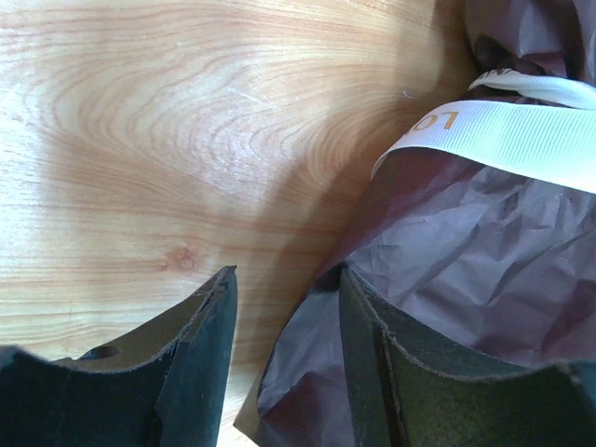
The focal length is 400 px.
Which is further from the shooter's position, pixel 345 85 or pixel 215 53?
pixel 345 85

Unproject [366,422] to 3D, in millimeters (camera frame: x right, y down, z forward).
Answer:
(16, 48, 96)

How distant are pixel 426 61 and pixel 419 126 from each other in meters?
0.039

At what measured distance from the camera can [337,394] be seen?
16.9cm

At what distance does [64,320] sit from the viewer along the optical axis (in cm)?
14.5

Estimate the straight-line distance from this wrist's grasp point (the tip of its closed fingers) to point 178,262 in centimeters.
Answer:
4.5

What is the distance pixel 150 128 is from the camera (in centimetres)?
14.1

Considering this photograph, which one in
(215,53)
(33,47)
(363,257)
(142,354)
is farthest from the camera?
(363,257)

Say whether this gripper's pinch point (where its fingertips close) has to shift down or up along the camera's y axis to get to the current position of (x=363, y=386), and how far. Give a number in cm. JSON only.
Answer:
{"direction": "down", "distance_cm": 2.1}

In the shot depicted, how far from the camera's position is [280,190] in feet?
0.567

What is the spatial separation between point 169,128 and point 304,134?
0.182ft

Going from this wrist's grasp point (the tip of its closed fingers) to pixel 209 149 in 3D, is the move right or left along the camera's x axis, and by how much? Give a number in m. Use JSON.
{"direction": "left", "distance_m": 0.030}

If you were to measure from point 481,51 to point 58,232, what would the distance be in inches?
7.42

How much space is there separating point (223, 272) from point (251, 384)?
8.4 cm

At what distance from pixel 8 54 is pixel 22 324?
0.293 feet

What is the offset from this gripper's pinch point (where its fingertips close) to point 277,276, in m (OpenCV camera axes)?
(-0.005, 0.005, 0.035)

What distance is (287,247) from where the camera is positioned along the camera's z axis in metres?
0.182

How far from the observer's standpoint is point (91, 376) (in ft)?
0.132

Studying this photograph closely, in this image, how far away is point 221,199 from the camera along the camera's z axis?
16.1 centimetres

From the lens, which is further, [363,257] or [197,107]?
[363,257]

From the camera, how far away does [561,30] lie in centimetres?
15.5

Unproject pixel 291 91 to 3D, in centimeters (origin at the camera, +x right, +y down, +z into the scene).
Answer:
(-0.3, -5.3, 16.2)

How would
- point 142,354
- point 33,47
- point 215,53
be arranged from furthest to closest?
point 215,53, point 33,47, point 142,354

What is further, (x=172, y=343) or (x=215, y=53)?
(x=215, y=53)

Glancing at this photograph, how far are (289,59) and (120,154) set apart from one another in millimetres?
74

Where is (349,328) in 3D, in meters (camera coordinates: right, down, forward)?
(0.015, 0.031, 0.121)

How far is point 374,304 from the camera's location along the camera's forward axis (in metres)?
0.106
